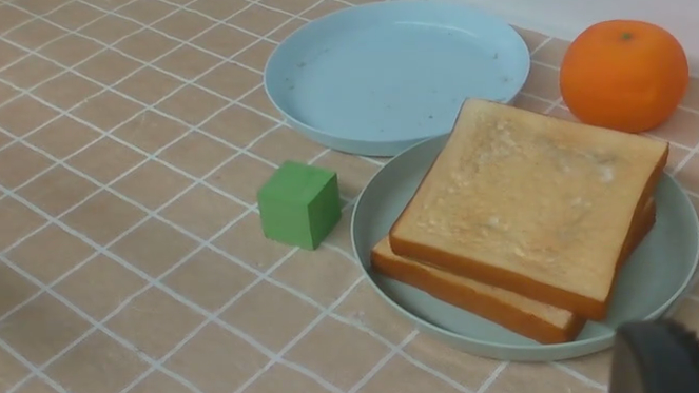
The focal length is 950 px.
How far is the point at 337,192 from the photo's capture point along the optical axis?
1.841 ft

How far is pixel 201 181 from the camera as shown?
2.013 ft

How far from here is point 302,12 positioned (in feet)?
2.560

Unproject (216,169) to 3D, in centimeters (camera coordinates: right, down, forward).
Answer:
(-8.7, -1.8, 62.4)

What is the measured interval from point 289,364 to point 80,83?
340mm

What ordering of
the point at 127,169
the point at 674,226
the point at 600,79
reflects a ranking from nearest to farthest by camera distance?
the point at 674,226 < the point at 600,79 < the point at 127,169

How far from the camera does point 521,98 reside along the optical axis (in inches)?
25.85

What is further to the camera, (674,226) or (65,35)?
(65,35)

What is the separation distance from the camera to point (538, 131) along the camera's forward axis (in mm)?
537

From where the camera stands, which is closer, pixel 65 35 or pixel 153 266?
pixel 153 266

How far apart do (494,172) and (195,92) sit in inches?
10.68

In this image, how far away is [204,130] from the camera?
2.163ft

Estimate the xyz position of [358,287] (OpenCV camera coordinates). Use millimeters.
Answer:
(5, 50, 527)

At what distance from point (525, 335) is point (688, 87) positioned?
259 millimetres

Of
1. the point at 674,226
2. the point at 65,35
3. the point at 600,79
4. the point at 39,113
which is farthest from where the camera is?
the point at 65,35

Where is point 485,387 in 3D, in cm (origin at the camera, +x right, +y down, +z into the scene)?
(6.5, 9.2, 46.6)

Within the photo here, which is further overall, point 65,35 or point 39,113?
point 65,35

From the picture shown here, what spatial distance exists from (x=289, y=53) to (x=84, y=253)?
0.741 ft

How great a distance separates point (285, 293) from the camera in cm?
52.8

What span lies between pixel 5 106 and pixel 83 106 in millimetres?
62

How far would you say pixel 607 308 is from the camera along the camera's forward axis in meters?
0.493

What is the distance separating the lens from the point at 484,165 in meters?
0.525

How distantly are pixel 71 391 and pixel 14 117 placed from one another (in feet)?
0.915
